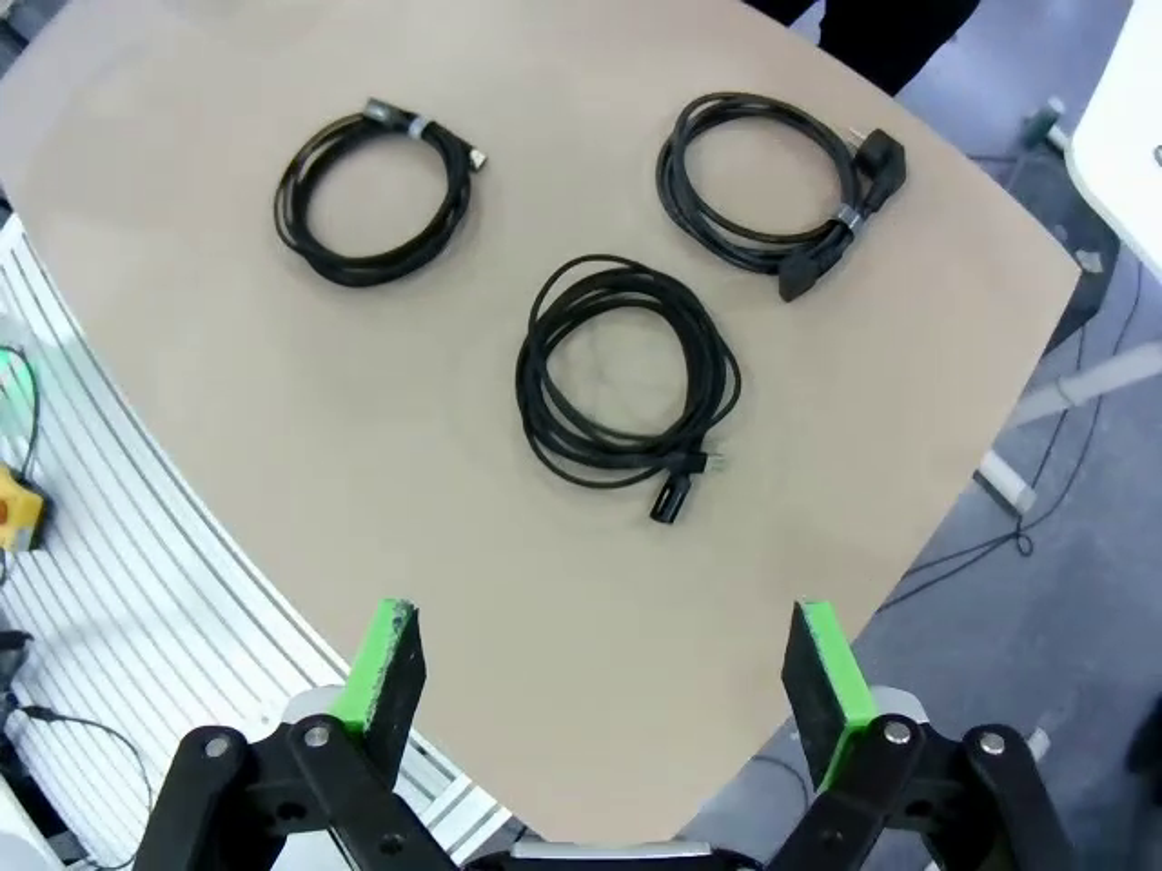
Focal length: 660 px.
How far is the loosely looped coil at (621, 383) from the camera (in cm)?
42.7
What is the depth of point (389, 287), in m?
0.446
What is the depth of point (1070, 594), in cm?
119.6
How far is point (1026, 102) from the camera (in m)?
1.391
